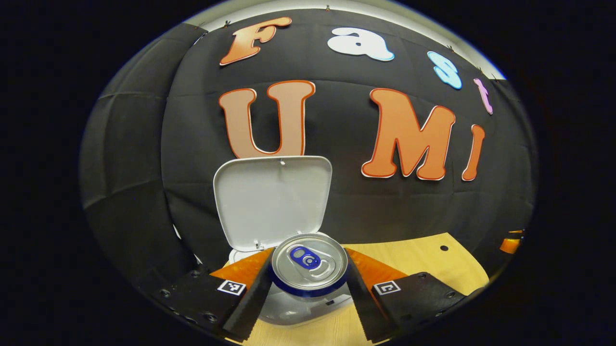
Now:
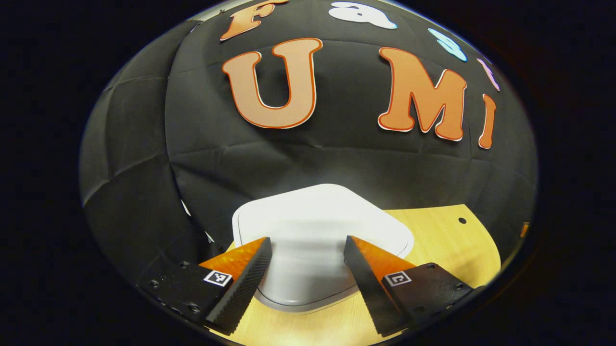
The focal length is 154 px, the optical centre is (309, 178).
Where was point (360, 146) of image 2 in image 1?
[343, 191]
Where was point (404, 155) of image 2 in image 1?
[385, 197]
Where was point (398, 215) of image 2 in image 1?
[379, 248]
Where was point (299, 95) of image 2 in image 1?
[289, 144]
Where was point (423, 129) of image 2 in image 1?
[405, 174]
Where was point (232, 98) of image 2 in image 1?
[227, 137]
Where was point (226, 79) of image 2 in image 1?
[222, 113]
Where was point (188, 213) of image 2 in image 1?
[179, 237]
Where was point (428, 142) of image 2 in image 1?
[409, 185]
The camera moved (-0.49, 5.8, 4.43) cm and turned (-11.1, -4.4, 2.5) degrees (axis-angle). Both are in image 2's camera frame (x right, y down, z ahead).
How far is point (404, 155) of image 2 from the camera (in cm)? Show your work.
Match in image 1: (385, 197)
Lens distortion: too large to triangulate
Depth by eye ≈ 44.5 cm
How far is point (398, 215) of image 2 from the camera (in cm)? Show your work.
Match in image 1: (379, 248)
Lens distortion: too large to triangulate
Depth by eye ≈ 59.8 cm
